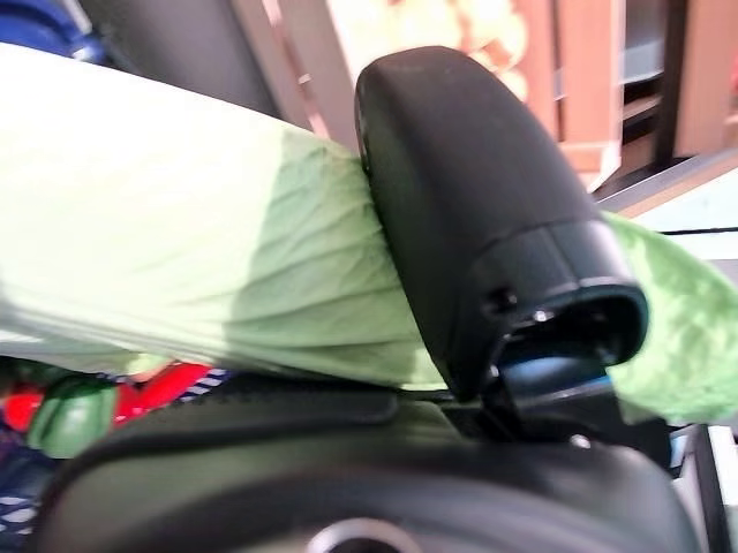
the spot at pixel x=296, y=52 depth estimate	24.5 cm.
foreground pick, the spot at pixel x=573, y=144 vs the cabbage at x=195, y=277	The cabbage at x=195, y=277.
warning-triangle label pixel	Not in view.
